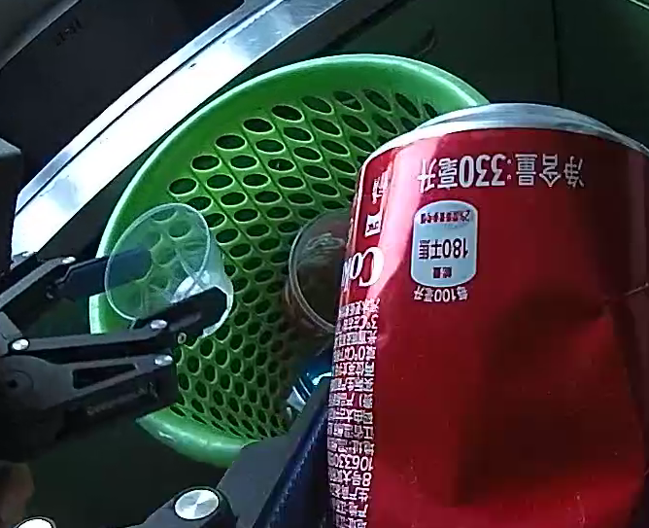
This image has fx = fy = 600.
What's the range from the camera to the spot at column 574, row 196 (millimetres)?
~83 mm.

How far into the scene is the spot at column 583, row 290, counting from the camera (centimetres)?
~7.9 cm.

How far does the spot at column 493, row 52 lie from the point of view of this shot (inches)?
~24.7 in.

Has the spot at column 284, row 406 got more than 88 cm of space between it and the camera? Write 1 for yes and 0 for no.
0

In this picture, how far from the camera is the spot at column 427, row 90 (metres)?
~0.356 m.

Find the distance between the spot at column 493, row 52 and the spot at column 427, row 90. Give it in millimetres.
~325 mm.

